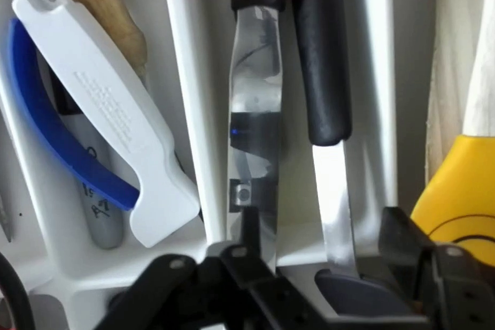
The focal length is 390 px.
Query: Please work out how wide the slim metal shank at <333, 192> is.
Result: 0.015m
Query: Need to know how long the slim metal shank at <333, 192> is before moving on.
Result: 0.061m
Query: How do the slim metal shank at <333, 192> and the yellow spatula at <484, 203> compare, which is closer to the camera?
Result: The yellow spatula
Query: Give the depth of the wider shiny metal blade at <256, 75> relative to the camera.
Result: 0.205m
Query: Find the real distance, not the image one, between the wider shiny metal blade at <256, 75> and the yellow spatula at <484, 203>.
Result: 0.123m
